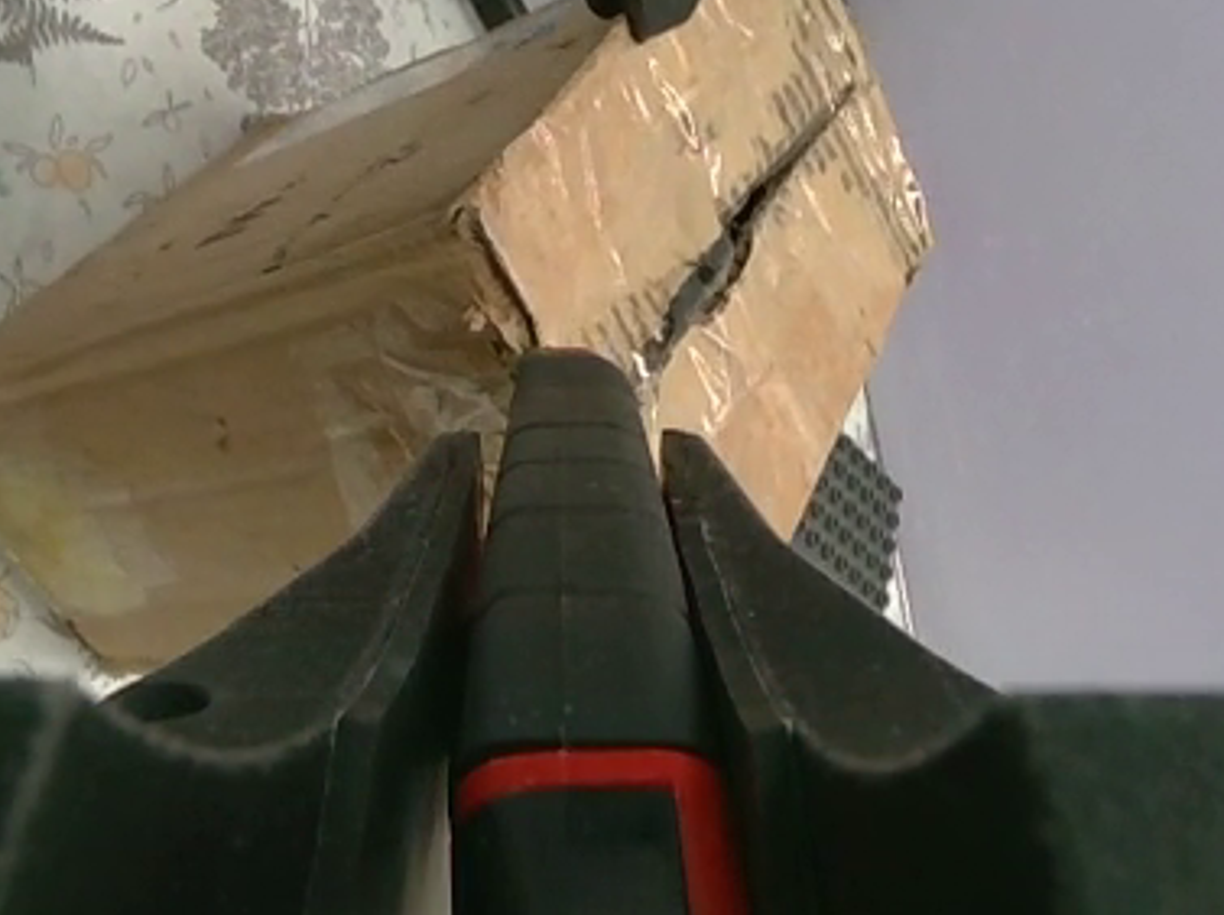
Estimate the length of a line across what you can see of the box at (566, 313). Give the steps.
Actual size ~ 26.7 cm
Opposite edges: (23, 567), (900, 158)
Size in pixels = sqrt((900 - 23)**2 + (567 - 158)**2) = 968 px
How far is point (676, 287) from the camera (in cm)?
25.8
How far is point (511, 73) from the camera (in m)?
0.283
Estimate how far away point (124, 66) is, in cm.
41.5
